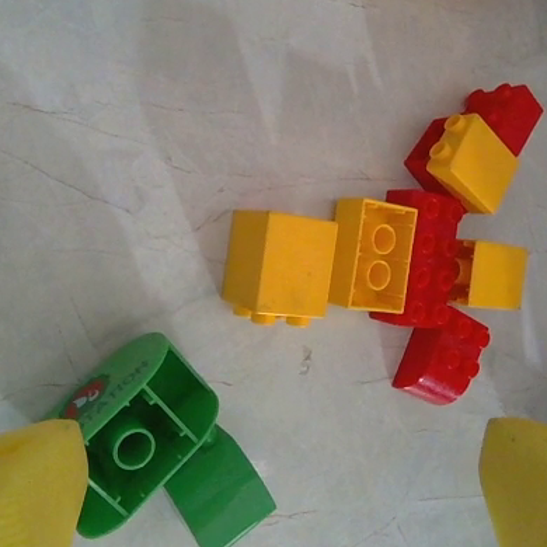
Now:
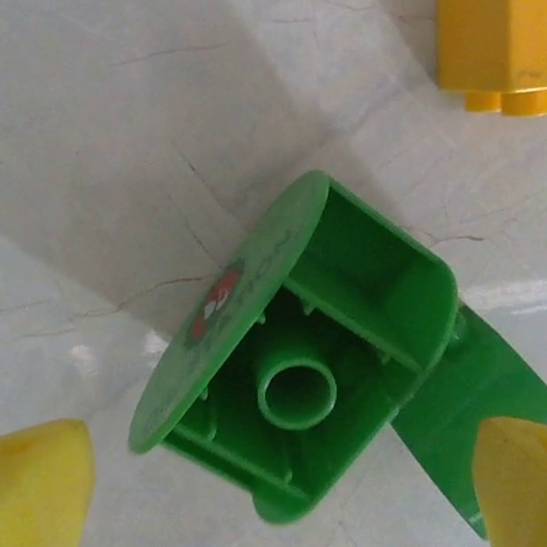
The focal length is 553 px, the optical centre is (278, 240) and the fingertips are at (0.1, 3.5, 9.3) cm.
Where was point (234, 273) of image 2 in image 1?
[100, 381]
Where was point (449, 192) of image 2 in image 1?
[217, 355]
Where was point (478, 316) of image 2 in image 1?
[223, 430]
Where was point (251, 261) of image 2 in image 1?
[115, 375]
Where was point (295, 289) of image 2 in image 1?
[148, 391]
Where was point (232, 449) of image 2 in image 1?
[91, 478]
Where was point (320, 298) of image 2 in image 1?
[158, 397]
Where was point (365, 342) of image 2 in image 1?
[174, 424]
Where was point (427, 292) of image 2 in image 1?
[203, 405]
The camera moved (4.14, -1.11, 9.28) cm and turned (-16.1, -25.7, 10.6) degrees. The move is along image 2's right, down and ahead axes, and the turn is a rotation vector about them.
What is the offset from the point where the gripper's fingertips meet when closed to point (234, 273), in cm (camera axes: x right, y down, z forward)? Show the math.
Match in image 1: (100, 381)
Lens distortion: small
Without the rotation = (100, 381) rotated by (16.1, 25.7, -10.6) degrees = (369, 225)
Parallax in x = 369 - 234 = 135 px
Pixels from centre = 369 - 278 = 91 px
Depth = (focal length * move right - pixels from centre * move ahead) / parallax = (553 * 4.14 - 91 * 9.28) / 135 = (2289.42 - 844.48) / 135 = 1444.94 / 135 = 10.7 cm
Right of the camera = (x - centre x) * depth / focal length = (234 - 278) * 10.7 / 553 = -0.9 cm
Down from the camera = (y - centre y) * depth / focal length = (273 - 240) * 10.7 / 553 = 0.6 cm
Offset = (right, down, depth) - fingertips = (-0.9, 0.6, 10.7) - (0.1, 3.5, 9.3) = (-1.0, -2.9, 1.4) cm
Between the fingers? no
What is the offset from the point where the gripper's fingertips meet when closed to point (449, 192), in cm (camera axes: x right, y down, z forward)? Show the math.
Match in image 1: (217, 355)
Lens distortion: small
Without the rotation = (217, 355) rotated by (16.1, 25.7, -10.6) degrees = (481, 184)
Parallax in x = 481 - 449 = 32 px
Pixels from centre = 481 - 278 = 203 px
Depth = (focal length * move right - pixels from centre * move ahead) / parallax = (553 * 4.14 - 203 * 9.28) / 32 = (2289.42 - 1883.84) / 32 = 405.58 / 32 = 12.7 cm
Right of the camera = (x - centre x) * depth / focal length = (449 - 278) * 12.7 / 553 = 3.9 cm
Down from the camera = (y - centre y) * depth / focal length = (192 - 240) * 12.7 / 553 = -1.1 cm
Offset = (right, down, depth) - fingertips = (3.9, -1.1, 12.7) - (0.1, 3.5, 9.3) = (3.8, -4.6, 3.4) cm
Between the fingers? no
